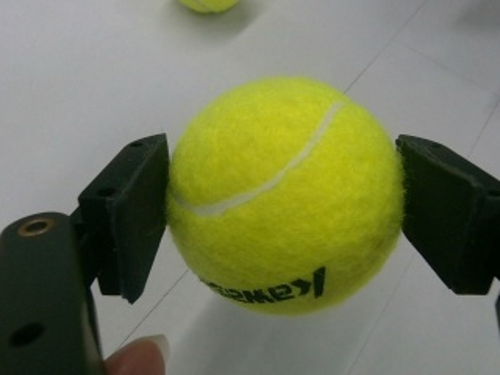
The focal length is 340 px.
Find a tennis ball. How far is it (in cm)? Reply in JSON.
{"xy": [285, 192], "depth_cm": 8.0}
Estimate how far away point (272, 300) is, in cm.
9.0
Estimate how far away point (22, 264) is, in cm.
6.3
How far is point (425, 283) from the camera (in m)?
0.181
